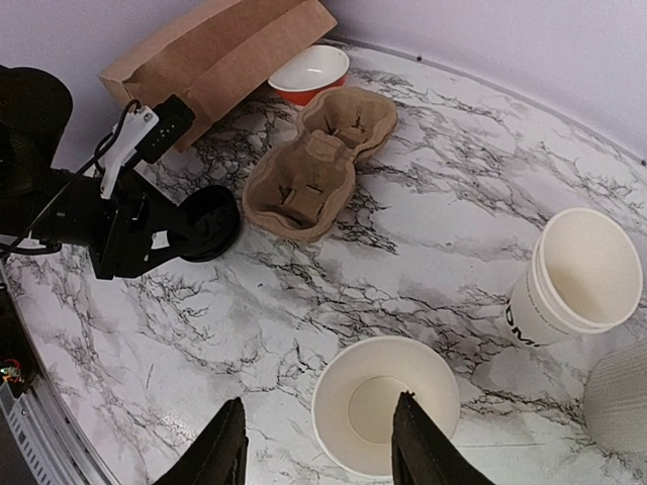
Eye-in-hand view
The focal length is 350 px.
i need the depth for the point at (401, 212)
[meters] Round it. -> 0.37 meters
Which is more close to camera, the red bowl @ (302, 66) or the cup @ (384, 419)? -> the cup
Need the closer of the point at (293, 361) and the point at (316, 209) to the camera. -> the point at (293, 361)
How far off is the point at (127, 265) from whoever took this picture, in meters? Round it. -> 0.25 meters
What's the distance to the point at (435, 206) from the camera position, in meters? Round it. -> 0.37 meters
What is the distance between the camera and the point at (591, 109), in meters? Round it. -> 0.38 meters
